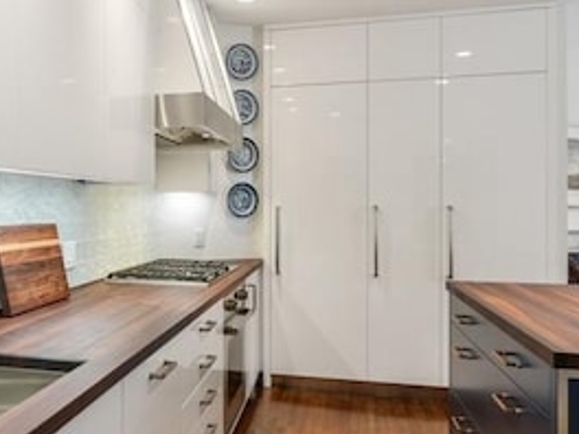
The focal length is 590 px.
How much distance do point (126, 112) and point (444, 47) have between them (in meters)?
2.56

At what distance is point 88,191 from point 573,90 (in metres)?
4.84

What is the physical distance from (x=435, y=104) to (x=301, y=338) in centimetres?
178

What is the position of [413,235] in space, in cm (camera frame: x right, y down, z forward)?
(75, 12, 412)

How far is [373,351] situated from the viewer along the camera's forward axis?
4150 millimetres

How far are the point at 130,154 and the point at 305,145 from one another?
6.67 ft

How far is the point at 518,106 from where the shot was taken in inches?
160

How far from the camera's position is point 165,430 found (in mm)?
1708

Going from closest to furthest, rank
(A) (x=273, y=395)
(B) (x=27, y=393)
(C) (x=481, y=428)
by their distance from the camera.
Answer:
(B) (x=27, y=393)
(C) (x=481, y=428)
(A) (x=273, y=395)

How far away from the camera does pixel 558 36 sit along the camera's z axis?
406 centimetres

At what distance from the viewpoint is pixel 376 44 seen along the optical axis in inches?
161

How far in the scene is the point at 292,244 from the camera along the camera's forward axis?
4.18 m

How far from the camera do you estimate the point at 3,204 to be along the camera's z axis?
1.78 metres

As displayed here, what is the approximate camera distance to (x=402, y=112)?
161 inches

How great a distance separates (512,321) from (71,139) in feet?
4.75

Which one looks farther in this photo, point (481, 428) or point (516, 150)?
point (516, 150)

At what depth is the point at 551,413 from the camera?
166 centimetres

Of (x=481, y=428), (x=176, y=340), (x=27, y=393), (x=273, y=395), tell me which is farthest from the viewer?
(x=273, y=395)

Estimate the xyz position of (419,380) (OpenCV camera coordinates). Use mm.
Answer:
(786, 1055, 4136)

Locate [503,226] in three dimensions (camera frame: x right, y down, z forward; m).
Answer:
(1.27, 0.06, 4.08)

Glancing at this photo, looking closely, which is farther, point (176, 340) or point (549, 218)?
point (549, 218)

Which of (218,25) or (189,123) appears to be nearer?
(189,123)

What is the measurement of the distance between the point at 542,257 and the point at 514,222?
0.88 feet
